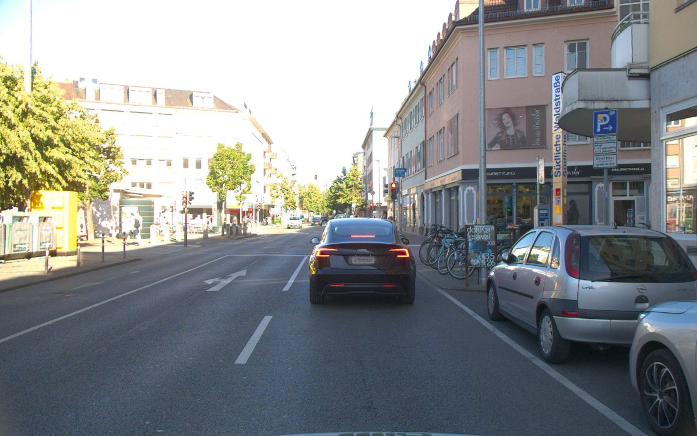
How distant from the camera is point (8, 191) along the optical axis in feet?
70.8

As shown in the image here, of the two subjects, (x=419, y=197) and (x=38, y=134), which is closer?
(x=38, y=134)

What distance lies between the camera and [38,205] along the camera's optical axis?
2294cm

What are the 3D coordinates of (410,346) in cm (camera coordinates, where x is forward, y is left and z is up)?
(692, -66, -148)

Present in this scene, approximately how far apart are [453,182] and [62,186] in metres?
20.4

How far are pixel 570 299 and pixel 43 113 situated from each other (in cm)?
2130

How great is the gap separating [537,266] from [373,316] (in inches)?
115

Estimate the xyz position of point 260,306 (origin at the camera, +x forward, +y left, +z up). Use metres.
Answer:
(9.79, 1.56, -1.47)

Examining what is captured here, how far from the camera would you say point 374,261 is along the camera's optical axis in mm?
9517

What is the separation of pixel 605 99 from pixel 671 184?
7.27ft

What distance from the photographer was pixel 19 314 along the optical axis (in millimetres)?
9641

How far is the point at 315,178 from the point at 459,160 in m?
37.8

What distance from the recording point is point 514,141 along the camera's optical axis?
3054 cm

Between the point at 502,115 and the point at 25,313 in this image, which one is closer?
the point at 25,313

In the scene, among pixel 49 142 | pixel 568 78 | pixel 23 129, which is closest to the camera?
pixel 568 78

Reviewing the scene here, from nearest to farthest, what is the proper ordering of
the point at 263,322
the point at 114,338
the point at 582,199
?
the point at 114,338, the point at 263,322, the point at 582,199

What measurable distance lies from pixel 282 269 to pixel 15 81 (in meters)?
12.4

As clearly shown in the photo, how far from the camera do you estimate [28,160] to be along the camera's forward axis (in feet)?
68.1

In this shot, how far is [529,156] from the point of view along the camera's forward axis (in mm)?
30368

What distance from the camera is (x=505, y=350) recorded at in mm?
6956

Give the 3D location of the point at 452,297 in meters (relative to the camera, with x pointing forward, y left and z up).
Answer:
(11.01, -1.84, -1.48)

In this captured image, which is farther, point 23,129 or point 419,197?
point 419,197

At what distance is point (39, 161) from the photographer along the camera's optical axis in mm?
22919
